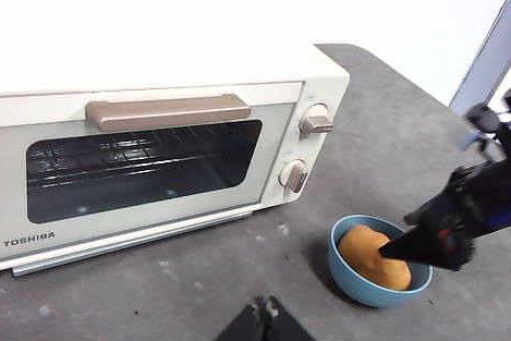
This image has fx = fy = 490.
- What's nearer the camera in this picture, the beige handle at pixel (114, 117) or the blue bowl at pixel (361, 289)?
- the beige handle
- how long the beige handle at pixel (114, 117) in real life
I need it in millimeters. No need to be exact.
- 135 millimeters
